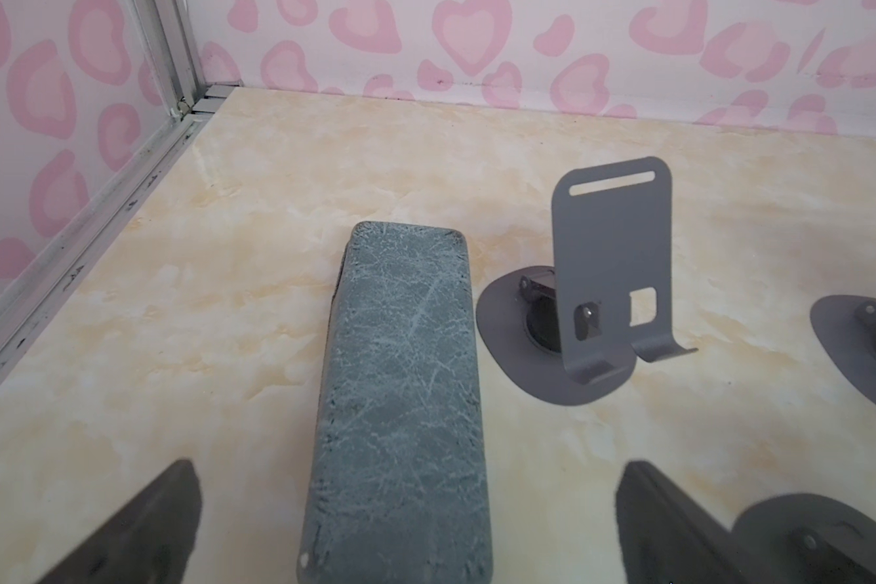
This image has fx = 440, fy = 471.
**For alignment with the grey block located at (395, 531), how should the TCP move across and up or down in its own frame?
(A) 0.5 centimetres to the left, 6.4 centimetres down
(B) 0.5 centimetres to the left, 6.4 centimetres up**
(A) 0.5 centimetres to the left, 6.4 centimetres down

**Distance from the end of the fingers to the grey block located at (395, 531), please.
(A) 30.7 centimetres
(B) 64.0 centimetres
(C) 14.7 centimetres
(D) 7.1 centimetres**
(D) 7.1 centimetres

